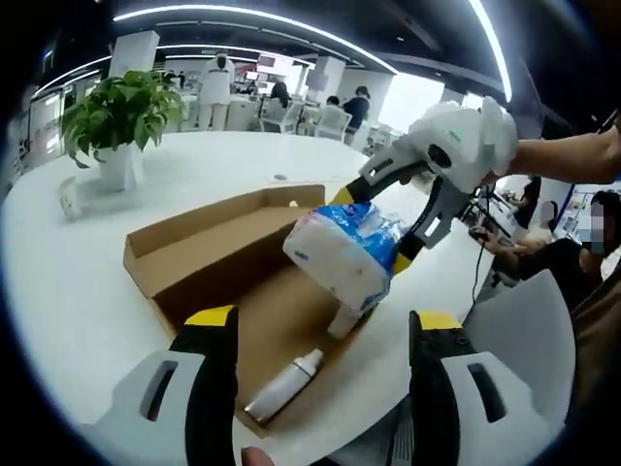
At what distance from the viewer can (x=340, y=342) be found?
9.72 inches

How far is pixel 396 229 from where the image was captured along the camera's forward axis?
0.199 m

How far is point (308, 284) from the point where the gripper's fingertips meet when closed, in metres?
0.195

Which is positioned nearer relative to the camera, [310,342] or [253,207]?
[310,342]

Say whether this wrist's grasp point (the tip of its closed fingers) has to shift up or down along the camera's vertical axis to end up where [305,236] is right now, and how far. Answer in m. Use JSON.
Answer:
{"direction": "up", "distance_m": 0.042}

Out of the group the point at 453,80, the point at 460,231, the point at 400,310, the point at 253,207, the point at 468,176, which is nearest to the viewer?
the point at 468,176

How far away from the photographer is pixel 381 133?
4527 mm

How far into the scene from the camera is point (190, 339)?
6.5 cm

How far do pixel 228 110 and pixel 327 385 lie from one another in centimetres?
324.0

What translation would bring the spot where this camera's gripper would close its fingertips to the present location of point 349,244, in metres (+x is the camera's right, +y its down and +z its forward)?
(0.026, -0.037, 0.031)

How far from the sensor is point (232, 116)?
8.381 ft

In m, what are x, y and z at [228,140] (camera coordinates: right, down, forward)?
(-0.404, -0.381, 0.798)

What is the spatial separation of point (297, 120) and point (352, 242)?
314.3 cm

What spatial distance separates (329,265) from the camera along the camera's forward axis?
0.167m

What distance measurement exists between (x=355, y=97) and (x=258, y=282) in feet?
12.403

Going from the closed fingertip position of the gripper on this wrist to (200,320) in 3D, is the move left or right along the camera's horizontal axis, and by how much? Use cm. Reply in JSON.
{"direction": "left", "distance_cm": 5.6}

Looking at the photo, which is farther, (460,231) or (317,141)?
(317,141)

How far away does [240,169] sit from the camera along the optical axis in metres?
0.579

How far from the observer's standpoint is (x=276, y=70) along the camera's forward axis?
267.3 cm

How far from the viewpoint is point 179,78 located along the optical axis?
3233mm

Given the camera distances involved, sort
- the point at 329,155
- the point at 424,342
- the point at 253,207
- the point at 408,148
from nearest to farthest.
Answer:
1. the point at 424,342
2. the point at 408,148
3. the point at 253,207
4. the point at 329,155

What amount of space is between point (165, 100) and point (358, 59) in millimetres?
6628

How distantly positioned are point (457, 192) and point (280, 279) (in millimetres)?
266

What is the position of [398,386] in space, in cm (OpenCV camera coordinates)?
(10.8, 21.9, 20.1)

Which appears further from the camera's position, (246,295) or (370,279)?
(246,295)

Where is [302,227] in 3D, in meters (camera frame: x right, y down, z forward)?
(-0.014, 0.001, 0.173)

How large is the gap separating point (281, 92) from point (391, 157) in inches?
114.86
